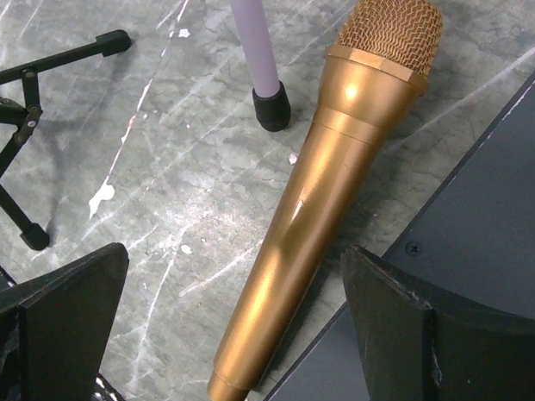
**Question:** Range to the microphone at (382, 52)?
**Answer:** 153 mm.

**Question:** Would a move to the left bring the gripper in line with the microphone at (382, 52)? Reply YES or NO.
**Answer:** NO.

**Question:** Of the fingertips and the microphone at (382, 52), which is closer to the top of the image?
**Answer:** The microphone at (382, 52).

